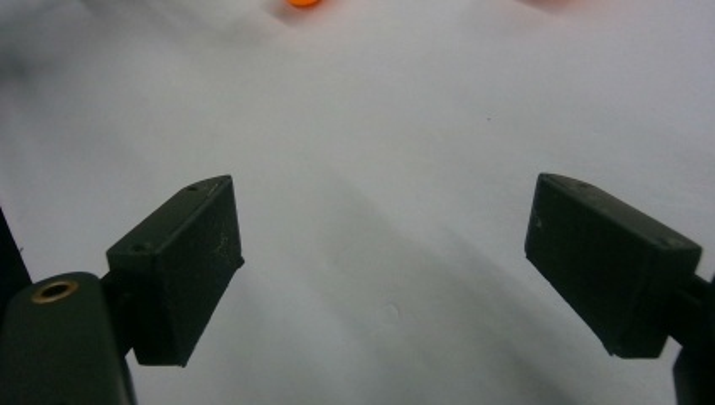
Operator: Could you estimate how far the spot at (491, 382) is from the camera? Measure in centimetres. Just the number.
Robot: 10.9
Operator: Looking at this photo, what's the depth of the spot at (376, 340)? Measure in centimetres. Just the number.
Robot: 12.1
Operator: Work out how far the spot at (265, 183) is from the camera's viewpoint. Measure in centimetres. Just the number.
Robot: 16.2
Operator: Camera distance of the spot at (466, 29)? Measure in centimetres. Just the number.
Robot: 18.2
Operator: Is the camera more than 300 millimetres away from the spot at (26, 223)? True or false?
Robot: false
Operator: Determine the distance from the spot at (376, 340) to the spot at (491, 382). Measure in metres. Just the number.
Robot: 0.037
